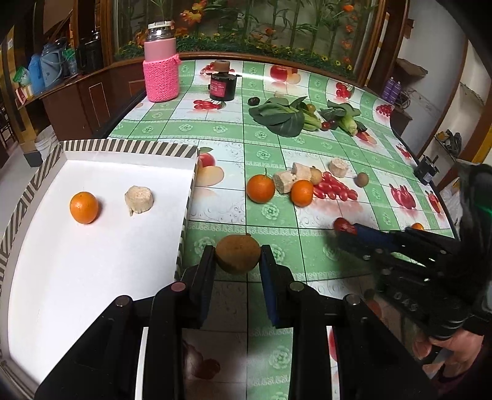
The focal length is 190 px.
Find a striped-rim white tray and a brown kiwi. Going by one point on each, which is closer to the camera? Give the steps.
Striped-rim white tray: at (122, 145), depth ≈ 19.9 cm
Brown kiwi: at (237, 250), depth ≈ 10.7 cm
Depths: 10.7 < 19.9
Closer to the camera: brown kiwi
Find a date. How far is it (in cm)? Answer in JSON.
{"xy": [341, 224], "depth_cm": 16.3}
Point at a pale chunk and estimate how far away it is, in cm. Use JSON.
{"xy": [138, 199], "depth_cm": 17.4}
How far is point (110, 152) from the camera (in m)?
0.204
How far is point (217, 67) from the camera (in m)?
0.316
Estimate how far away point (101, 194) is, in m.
0.184
